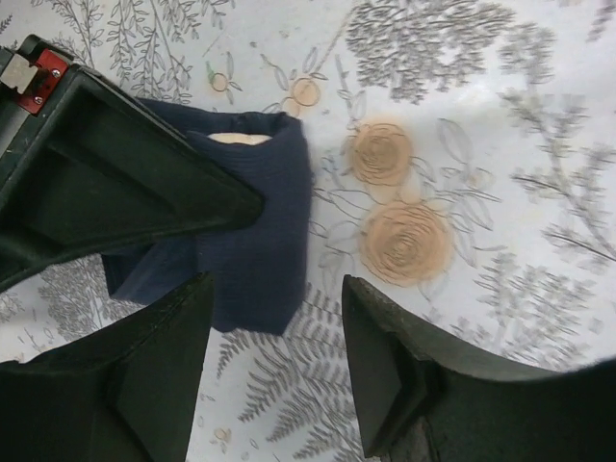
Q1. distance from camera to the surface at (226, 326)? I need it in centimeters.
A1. Around 18.4 cm.

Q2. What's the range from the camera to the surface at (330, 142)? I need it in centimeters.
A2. Around 18.6 cm.

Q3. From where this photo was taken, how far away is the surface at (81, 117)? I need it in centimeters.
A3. Around 13.2 cm.

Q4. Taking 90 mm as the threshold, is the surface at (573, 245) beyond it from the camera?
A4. Yes.

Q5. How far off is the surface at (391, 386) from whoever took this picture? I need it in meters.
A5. Around 0.086 m.

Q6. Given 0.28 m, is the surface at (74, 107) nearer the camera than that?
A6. Yes.

